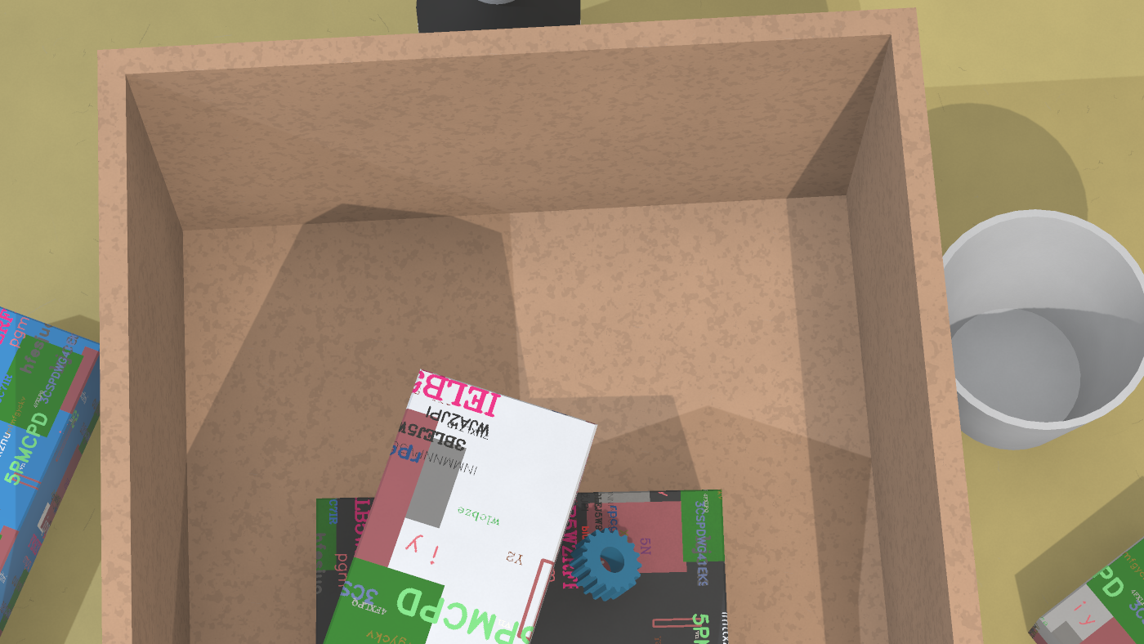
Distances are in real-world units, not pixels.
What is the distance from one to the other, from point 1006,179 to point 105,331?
40.8 cm

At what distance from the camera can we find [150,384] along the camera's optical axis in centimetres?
105.0

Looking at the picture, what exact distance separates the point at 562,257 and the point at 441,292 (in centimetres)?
5.3

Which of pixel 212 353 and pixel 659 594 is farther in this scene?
pixel 212 353

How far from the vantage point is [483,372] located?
1.166 meters

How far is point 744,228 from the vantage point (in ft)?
3.893

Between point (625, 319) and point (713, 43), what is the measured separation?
177 mm

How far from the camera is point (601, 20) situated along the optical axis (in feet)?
3.999

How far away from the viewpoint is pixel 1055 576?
1.144 meters

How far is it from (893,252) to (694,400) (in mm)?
139

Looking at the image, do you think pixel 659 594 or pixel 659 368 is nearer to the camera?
pixel 659 594

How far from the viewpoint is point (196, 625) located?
1132mm

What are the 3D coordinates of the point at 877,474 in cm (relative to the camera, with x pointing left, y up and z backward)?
(-12.3, -6.2, -114.0)

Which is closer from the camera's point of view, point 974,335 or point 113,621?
point 113,621

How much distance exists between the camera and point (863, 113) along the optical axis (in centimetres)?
110.5

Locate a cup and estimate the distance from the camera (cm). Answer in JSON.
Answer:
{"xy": [1041, 326], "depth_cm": 117.3}

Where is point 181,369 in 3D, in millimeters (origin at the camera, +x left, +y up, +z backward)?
(160, -20, -1153)

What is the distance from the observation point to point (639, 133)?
1.111m
